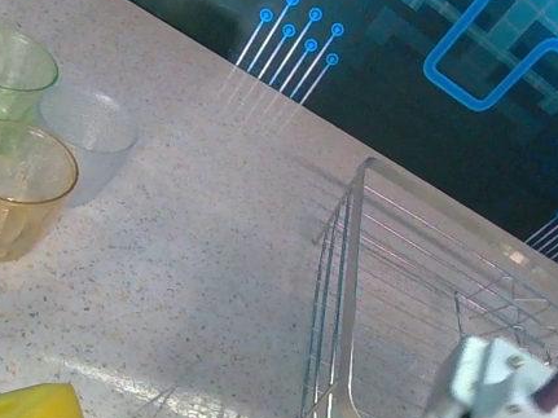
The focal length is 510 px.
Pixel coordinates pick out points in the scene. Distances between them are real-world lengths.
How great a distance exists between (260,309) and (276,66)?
1.350 feet

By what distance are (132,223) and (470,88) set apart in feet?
1.759

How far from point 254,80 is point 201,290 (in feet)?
1.302

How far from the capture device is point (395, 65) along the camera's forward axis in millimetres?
727

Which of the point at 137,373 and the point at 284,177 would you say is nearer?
the point at 137,373

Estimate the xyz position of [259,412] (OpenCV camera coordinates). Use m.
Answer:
(-0.015, 0.161, 0.396)

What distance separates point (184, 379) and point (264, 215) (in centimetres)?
22.2

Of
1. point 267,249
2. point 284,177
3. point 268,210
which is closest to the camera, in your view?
point 267,249

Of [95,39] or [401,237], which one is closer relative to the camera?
[95,39]

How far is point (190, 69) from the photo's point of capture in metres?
0.674

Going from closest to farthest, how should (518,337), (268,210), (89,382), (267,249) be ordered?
(89,382)
(267,249)
(268,210)
(518,337)

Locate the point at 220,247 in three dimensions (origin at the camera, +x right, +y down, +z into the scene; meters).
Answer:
(-0.055, 0.038, 0.494)

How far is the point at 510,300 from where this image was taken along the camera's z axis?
2.381 feet

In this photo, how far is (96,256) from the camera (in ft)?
1.360

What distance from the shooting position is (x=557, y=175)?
813 millimetres

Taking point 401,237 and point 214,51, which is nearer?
point 401,237

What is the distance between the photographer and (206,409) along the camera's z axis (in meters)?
0.376

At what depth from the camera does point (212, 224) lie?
50.7cm

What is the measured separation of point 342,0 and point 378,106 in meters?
0.167

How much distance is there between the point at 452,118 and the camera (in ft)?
2.524

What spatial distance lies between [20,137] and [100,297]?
12.7 cm

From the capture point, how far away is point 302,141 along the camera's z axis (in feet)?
2.317

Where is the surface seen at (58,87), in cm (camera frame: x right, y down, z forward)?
(-16.8, -9.3, 40.5)
